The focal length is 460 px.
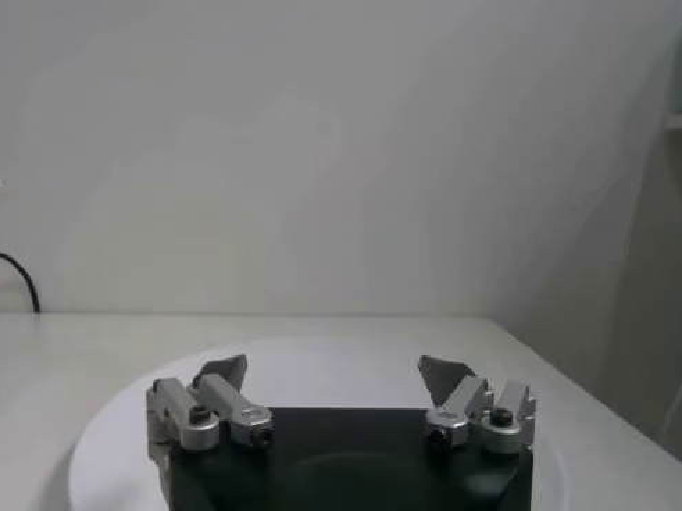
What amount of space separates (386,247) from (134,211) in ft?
1.145

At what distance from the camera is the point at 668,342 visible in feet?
2.339

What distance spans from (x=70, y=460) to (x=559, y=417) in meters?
0.388

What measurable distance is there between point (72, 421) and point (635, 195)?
0.732 meters

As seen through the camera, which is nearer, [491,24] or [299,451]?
[299,451]

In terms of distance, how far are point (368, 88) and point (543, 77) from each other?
232 mm

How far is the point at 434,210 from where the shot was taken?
0.637 metres

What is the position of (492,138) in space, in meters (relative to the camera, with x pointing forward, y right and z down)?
(0.623, 0.202, -0.157)

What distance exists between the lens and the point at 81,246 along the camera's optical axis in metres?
0.599

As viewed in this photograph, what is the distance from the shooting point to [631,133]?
640 mm

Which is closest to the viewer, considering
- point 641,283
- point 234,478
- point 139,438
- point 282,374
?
point 234,478

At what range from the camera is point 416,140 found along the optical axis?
614 millimetres

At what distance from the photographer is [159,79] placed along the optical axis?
0.568m

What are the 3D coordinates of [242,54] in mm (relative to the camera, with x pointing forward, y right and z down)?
(571, -126, -255)

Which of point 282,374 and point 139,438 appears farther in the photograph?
point 282,374

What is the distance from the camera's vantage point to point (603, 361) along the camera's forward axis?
0.712 metres

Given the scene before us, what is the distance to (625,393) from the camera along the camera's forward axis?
0.726 meters

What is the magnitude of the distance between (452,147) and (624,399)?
481mm

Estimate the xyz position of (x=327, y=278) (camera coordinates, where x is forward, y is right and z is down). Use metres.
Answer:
(0.642, -0.021, 0.032)

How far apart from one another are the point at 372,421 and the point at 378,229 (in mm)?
487

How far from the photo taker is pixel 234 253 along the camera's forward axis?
0.622 meters

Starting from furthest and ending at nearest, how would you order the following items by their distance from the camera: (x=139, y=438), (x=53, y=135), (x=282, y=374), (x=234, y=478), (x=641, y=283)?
(x=641, y=283) > (x=53, y=135) > (x=282, y=374) > (x=139, y=438) > (x=234, y=478)

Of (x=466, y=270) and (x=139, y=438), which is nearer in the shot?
(x=139, y=438)
